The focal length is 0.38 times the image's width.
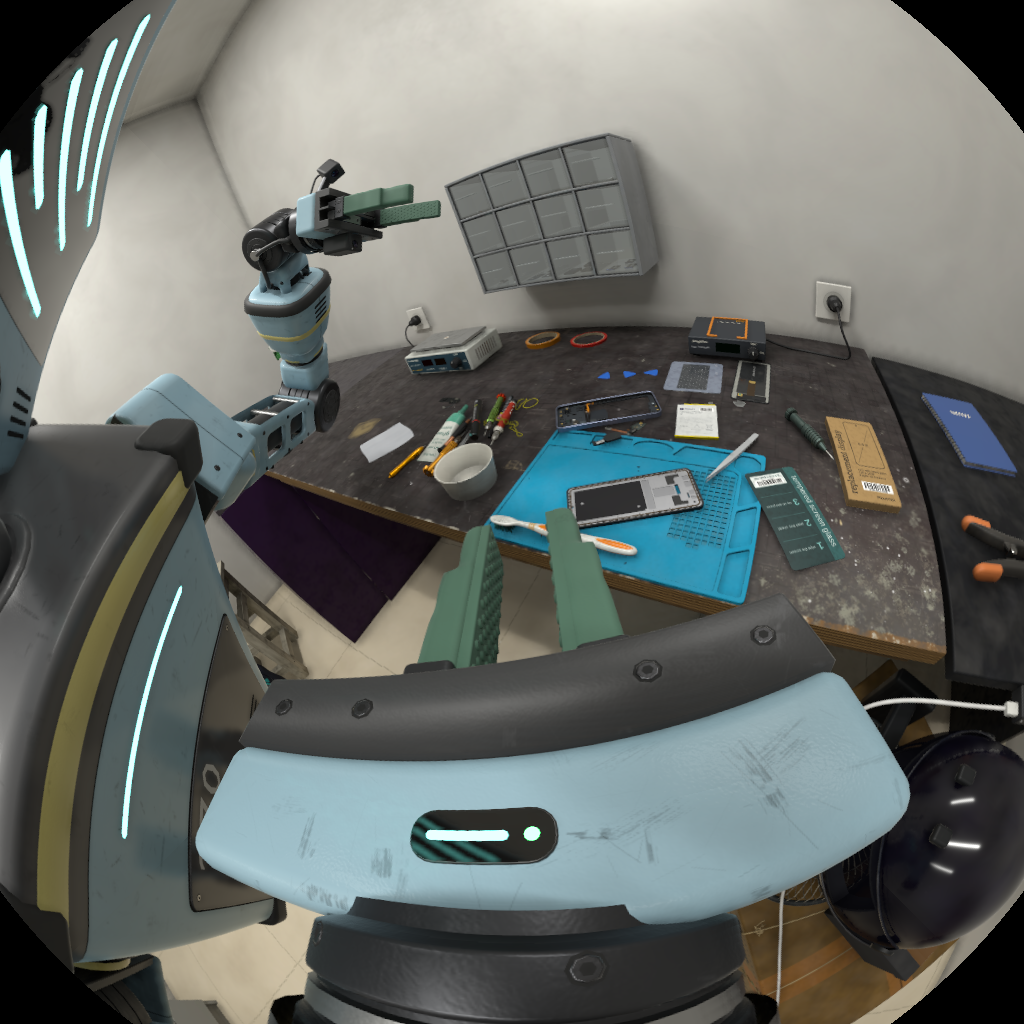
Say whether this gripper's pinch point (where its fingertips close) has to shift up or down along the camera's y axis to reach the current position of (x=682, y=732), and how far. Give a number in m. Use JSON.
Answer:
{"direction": "down", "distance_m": 0.019}

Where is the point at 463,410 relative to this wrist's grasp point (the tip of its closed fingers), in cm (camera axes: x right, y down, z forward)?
(-10.0, -21.0, 58.0)

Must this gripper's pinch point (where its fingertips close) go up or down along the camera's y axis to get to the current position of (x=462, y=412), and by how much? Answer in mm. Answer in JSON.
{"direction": "up", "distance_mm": 205}

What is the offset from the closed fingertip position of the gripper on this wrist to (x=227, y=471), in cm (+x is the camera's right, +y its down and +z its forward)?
(-26.9, -4.8, 13.5)

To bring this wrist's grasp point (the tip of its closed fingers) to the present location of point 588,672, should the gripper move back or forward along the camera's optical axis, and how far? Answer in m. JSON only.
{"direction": "back", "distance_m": 0.095}

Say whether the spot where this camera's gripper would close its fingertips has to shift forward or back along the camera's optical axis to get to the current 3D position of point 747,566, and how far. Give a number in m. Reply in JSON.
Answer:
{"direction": "forward", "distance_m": 0.188}

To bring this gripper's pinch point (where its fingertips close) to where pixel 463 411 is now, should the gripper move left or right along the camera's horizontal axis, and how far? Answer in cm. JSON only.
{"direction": "left", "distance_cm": 10.0}

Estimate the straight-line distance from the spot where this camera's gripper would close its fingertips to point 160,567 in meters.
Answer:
0.224

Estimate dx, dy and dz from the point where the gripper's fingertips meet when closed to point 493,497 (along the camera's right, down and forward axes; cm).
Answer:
(-3.1, -3.1, 39.1)

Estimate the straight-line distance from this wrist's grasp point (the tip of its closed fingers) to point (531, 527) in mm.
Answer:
302

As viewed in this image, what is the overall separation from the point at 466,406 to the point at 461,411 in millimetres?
19

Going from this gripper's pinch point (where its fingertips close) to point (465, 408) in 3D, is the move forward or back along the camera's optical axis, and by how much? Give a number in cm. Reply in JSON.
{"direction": "forward", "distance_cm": 58.4}

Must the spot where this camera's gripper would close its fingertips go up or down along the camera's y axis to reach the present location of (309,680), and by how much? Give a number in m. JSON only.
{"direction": "down", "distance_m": 0.026}

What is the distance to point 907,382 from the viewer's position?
45.1 centimetres

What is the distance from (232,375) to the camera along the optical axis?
1.390 meters

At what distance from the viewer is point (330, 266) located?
1.197m

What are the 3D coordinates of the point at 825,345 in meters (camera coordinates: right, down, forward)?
(0.691, -0.367, 0.590)

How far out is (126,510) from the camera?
0.132m
